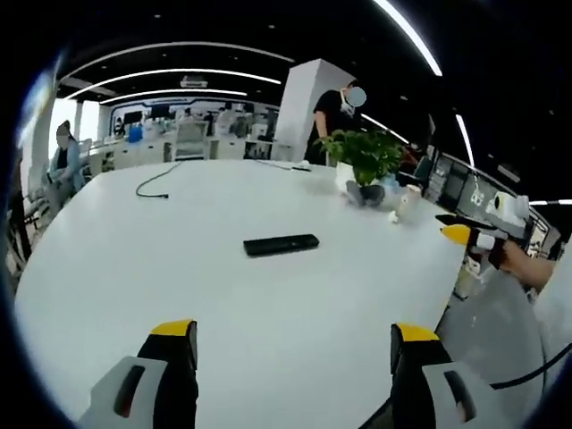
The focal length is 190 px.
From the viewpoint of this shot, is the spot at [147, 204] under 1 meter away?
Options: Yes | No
Yes
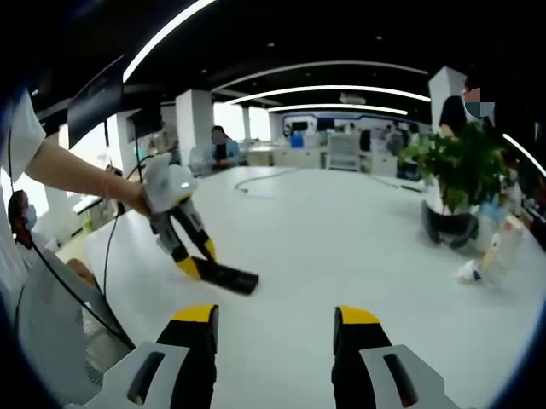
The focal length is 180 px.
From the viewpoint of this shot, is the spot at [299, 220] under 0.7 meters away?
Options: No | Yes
Yes
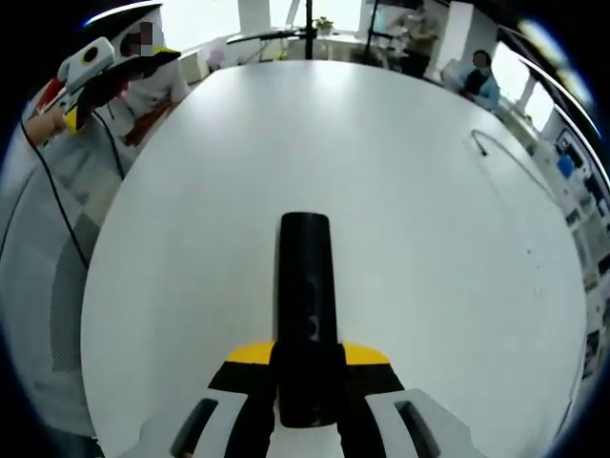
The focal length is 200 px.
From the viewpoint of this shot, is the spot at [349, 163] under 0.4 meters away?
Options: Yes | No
Yes
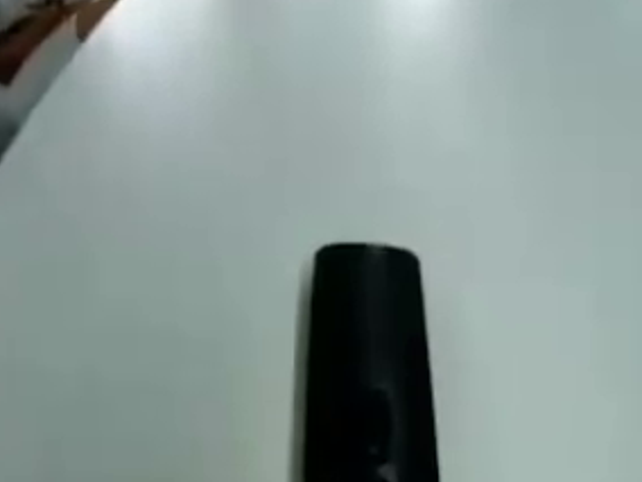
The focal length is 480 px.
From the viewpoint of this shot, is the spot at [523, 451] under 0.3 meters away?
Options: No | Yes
Yes
